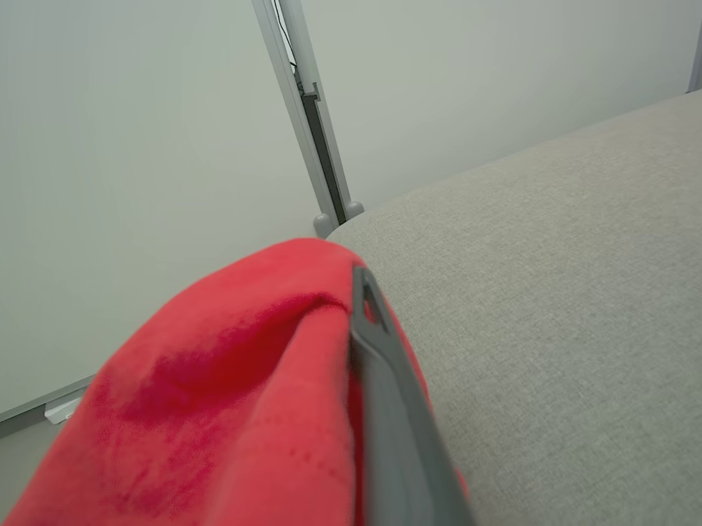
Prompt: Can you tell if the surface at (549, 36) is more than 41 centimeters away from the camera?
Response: Yes.

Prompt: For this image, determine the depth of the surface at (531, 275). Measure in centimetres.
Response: 30.2

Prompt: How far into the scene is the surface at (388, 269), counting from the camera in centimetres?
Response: 38.0

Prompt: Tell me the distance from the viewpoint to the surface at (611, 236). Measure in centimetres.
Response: 31.1

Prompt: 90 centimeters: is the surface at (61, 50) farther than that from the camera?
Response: No.

